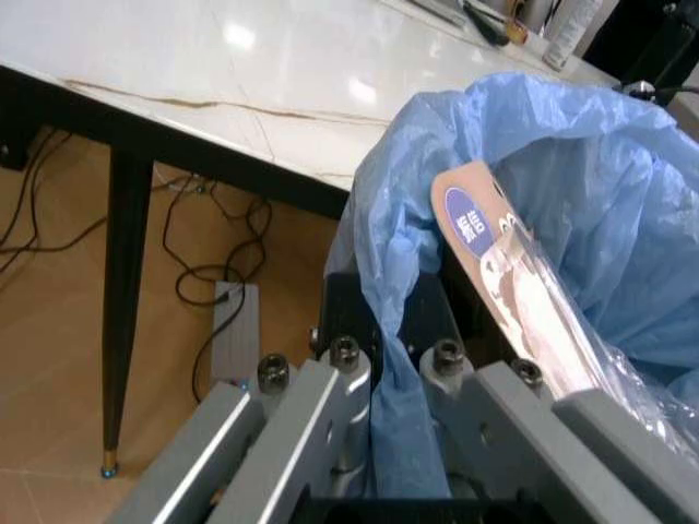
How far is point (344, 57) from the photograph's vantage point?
48.0 cm

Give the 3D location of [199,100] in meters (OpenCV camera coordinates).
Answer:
(-0.145, -0.121, 0.344)

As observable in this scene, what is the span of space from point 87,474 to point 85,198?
662 mm

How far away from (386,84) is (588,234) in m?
0.346

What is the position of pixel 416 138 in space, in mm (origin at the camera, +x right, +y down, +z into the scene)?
(26, -36, 133)

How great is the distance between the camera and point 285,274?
1.252 m

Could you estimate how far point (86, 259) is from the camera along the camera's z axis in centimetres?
102.3

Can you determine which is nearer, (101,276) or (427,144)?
(427,144)

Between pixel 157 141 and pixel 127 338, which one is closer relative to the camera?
pixel 157 141

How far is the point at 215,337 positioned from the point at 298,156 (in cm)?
76.1

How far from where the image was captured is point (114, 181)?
413 mm

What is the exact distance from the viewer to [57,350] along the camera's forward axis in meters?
0.880

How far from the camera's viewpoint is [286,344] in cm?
111.3

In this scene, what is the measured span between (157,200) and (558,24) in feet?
4.103

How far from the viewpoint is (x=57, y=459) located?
77.6cm

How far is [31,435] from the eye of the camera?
30.78 inches

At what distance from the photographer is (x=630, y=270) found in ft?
0.648

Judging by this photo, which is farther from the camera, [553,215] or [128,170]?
[128,170]

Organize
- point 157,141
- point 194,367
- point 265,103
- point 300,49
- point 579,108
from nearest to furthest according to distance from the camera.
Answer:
point 579,108, point 157,141, point 265,103, point 300,49, point 194,367

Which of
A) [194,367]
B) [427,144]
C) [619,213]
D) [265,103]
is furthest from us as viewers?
[194,367]

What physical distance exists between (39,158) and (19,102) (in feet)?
3.607

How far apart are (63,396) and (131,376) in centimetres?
14.0

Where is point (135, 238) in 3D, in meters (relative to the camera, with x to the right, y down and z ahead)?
(-0.283, -0.027, 0.471)
